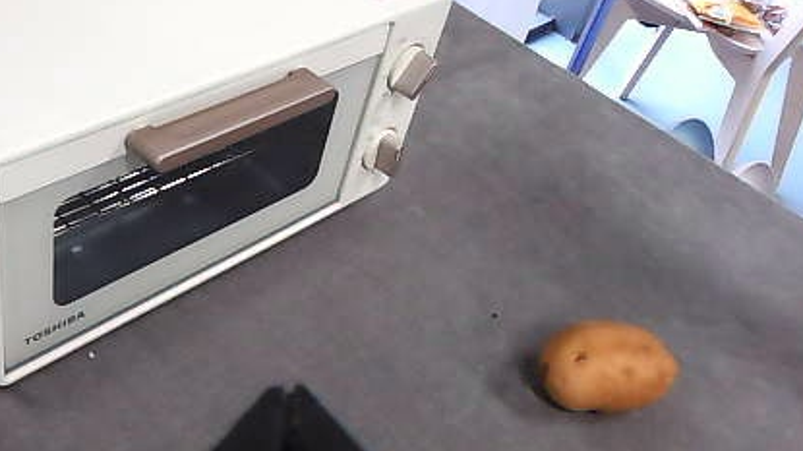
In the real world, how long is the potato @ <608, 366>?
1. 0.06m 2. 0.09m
2.
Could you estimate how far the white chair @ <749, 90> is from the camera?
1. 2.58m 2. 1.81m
2.
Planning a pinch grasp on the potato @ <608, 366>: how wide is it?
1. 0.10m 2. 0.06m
2.
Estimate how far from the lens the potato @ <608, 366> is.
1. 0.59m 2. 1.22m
1.
